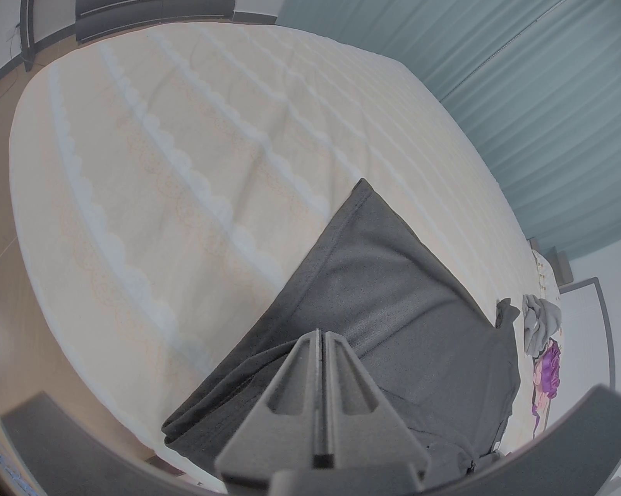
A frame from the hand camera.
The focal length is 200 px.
Which is the more faraway one, the point at (452, 270) or the point at (393, 219)?
(a) the point at (452, 270)
(b) the point at (393, 219)

(a) the point at (452, 270)

Tell me how far into the scene the point at (449, 396) sits, measured from the camera.
(a) 93 mm
(b) 182 mm

(b) 182 mm

which one closer to camera, the point at (251, 193) or the point at (352, 83)?
(a) the point at (352, 83)
(b) the point at (251, 193)

(b) the point at (251, 193)

Estimate the depth separation of the point at (411, 77) relative to the point at (261, 313).
(a) 574 mm
(b) 268 mm

(a) 574 mm

